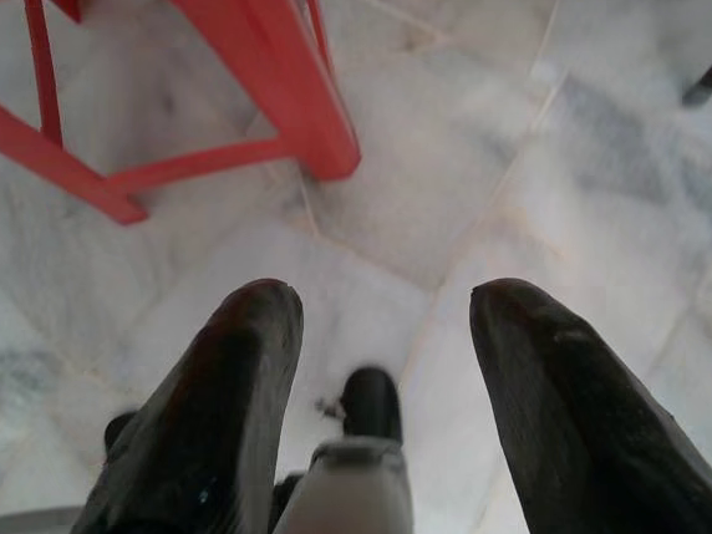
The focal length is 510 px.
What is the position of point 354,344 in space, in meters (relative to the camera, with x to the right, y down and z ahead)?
(-0.003, 0.100, 0.647)

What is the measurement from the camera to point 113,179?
0.548 m

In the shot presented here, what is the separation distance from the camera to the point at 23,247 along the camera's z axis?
690 millimetres

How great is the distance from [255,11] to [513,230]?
0.433m

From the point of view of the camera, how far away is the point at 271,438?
0.080 metres

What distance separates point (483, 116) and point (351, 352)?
35.8 centimetres

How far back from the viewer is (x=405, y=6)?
68.1 centimetres

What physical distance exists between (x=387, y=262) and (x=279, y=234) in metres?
0.148

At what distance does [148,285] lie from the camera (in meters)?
0.673

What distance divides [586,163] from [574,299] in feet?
0.587

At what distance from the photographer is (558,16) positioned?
664 mm

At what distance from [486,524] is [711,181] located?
524 mm

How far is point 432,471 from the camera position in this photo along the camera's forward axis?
0.626m

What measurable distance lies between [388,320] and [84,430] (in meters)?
0.427

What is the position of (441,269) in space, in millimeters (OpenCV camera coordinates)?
(110, 3, 647)

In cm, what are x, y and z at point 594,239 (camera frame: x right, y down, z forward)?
(30.8, -3.5, 63.7)

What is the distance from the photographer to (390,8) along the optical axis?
68.3cm

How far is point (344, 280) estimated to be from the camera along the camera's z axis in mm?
655
